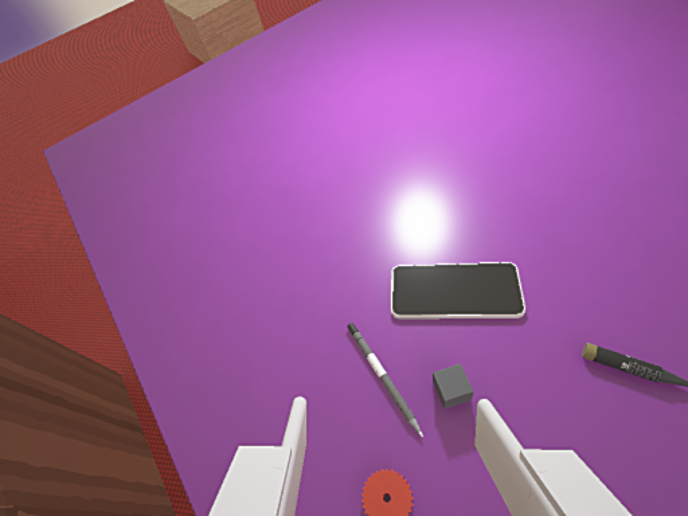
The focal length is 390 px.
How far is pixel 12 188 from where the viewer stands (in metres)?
2.16

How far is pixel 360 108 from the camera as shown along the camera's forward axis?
2.302 ft

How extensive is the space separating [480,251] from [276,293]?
0.27m

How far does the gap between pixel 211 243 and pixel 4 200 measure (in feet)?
7.44

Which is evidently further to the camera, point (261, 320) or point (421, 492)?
point (261, 320)

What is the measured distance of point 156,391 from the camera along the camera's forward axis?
0.46 m

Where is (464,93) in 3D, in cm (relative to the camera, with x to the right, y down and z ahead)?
(20.8, -28.5, 67.1)

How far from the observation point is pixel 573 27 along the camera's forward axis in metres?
0.72

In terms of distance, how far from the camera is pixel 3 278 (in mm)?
1753

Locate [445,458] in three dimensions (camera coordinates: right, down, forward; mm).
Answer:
(95, 188, 363)

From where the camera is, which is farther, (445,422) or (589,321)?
(589,321)

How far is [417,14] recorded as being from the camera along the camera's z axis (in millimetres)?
864

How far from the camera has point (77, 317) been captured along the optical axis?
5.063 feet

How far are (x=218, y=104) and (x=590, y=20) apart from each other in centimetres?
73.7

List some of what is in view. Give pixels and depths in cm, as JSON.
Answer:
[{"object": "gear", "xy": [383, 488], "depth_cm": 34.9}, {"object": "block", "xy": [452, 386], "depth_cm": 37.1}, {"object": "phone", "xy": [457, 290], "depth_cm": 45.0}, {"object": "pen", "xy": [383, 376], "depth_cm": 40.8}, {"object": "marker", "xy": [630, 366], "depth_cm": 36.6}]

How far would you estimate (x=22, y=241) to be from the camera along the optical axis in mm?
1882

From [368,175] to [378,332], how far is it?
262mm

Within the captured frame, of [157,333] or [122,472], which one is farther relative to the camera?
[122,472]
